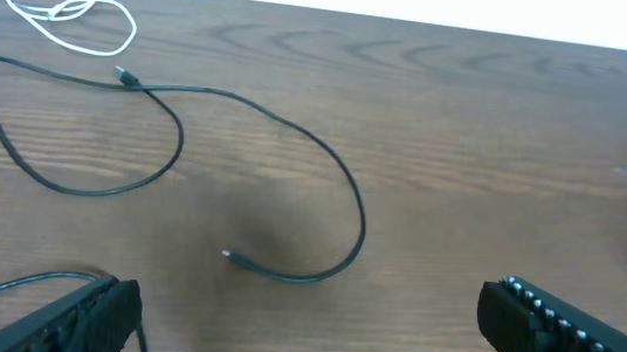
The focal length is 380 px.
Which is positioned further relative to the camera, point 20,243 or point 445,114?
point 445,114

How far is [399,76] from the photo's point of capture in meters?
0.549

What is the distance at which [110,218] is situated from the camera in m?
0.349

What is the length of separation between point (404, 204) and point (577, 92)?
415mm

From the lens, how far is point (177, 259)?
1.113 ft

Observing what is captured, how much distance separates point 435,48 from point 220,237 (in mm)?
464

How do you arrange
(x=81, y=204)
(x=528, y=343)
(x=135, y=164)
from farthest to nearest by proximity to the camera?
(x=135, y=164) → (x=81, y=204) → (x=528, y=343)

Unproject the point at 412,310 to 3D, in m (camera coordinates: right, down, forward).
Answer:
(0.091, 0.123, 0.352)

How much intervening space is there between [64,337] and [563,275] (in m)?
0.464

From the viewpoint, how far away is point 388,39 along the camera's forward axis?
602 millimetres

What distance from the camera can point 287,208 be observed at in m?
0.390

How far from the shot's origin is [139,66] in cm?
46.7

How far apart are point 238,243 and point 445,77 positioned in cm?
40.1

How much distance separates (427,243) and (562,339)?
0.339 metres

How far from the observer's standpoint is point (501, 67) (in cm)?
61.2

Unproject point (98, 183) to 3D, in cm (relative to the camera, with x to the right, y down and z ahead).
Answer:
(-20.9, 0.7, 36.7)

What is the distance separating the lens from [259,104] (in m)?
0.466

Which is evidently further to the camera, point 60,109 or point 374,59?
point 374,59

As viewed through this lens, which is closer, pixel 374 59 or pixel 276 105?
pixel 276 105

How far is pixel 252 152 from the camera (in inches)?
16.61

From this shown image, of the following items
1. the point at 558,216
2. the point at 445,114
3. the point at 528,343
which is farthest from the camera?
the point at 445,114

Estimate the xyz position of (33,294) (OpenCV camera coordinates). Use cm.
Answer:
(-22.3, 9.4, 30.2)

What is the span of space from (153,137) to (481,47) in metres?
0.542
